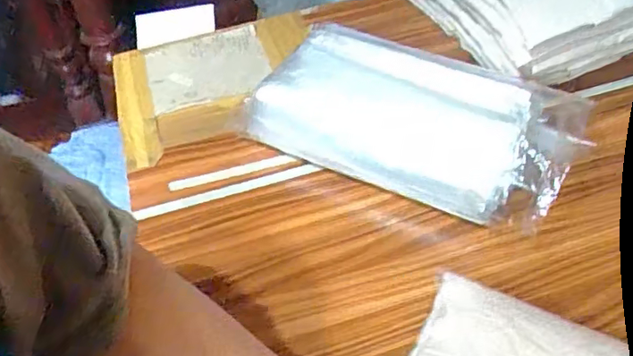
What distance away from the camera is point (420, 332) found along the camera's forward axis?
486 mm

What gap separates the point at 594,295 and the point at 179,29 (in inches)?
28.14

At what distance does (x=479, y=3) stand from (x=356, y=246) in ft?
1.045

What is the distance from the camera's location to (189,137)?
654mm

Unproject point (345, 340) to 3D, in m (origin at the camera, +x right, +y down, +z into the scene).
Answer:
(0.025, 0.142, 0.495)

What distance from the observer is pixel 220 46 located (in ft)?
2.498

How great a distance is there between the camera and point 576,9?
1.903 ft

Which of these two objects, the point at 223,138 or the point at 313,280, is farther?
the point at 223,138

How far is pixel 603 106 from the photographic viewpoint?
0.656m

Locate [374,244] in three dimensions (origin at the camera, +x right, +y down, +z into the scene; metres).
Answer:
(0.057, 0.066, 0.559)

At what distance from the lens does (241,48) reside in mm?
745

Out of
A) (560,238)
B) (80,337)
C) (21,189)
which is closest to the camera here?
(21,189)

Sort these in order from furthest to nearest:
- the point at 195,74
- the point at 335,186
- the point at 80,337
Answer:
the point at 195,74, the point at 335,186, the point at 80,337

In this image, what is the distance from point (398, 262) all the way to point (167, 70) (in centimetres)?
39.6

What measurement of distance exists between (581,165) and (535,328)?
0.716 feet

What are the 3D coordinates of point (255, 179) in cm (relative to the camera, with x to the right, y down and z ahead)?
(-6.7, 0.1, 61.9)

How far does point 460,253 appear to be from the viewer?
0.545 m

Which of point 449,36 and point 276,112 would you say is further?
point 449,36

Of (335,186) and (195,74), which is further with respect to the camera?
(195,74)

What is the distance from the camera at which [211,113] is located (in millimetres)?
675

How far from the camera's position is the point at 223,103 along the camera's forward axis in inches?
26.81

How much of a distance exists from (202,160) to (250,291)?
0.176m

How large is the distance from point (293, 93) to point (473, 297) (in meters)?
0.275
